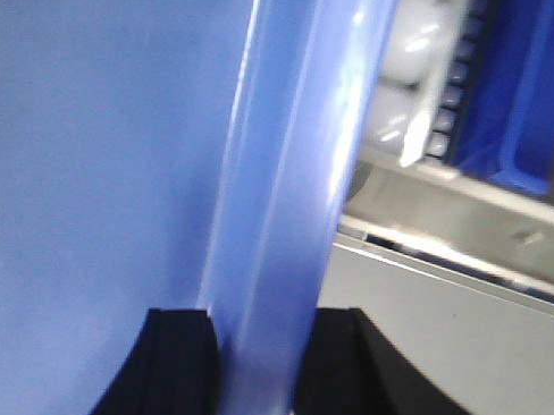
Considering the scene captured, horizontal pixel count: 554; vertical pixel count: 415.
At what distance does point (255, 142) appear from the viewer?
15.1 centimetres

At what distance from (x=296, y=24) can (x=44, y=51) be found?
0.344ft

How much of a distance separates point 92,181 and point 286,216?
0.331ft

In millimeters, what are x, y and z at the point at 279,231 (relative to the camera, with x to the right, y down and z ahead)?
(1, 5, 111)

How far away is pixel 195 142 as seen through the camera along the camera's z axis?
18.9 cm

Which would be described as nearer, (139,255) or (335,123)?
(335,123)

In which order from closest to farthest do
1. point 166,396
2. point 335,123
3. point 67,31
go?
point 166,396 → point 335,123 → point 67,31

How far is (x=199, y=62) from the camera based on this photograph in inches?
7.43

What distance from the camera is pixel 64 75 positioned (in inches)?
7.31

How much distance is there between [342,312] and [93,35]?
0.431 ft

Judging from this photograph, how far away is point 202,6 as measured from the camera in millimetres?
187

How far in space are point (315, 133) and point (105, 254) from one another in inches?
4.31

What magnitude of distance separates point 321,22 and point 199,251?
10.4 cm

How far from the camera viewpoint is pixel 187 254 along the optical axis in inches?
7.53

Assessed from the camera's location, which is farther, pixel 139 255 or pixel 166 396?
pixel 139 255

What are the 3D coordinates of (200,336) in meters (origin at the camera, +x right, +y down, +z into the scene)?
(-0.014, 0.023, 0.101)

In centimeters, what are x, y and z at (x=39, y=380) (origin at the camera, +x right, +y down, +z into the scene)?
(-8.0, 5.8, 18.7)

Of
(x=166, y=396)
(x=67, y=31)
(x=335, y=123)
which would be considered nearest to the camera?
(x=166, y=396)

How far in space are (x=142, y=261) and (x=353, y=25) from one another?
118 mm

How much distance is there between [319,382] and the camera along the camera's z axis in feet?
0.31

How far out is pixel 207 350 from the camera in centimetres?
9.8

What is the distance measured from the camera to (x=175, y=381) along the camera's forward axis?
0.09m

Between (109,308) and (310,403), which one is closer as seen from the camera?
(310,403)
